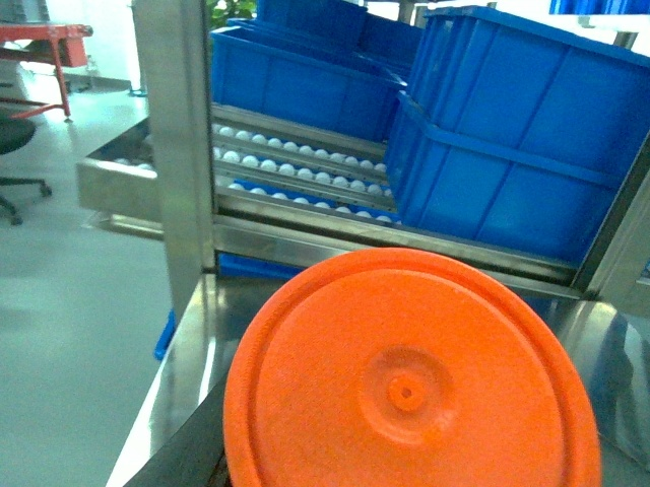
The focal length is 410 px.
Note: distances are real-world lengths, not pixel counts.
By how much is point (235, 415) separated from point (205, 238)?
1.719 ft

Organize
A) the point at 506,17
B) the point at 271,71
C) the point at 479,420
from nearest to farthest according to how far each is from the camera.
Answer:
the point at 479,420, the point at 506,17, the point at 271,71

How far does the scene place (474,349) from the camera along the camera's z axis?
0.069m

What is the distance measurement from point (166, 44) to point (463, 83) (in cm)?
38.8

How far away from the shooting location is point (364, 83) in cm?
100.9

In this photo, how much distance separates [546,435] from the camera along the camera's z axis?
6.4 cm

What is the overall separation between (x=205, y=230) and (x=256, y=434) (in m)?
0.521

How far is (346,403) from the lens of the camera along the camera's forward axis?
6.8 centimetres

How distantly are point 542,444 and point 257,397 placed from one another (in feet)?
0.150

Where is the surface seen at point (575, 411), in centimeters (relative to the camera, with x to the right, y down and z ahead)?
(3.9, 2.5, 6.4)

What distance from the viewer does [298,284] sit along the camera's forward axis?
0.069m

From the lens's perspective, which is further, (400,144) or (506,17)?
(400,144)

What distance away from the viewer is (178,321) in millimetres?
627

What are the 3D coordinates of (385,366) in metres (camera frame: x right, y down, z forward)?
(0.009, 0.020, 0.069)

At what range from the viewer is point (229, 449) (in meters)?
0.063

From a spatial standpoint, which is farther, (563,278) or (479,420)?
(563,278)

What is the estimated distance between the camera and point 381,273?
0.069 m

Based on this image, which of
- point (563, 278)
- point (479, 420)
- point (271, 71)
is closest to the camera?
point (479, 420)

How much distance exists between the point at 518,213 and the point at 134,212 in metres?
0.592

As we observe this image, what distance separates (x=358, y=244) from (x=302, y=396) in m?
0.541

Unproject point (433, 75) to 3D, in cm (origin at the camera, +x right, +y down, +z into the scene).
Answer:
(16.6, -29.2, 67.1)

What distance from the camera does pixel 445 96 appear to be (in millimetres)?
598

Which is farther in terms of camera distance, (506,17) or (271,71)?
(271,71)
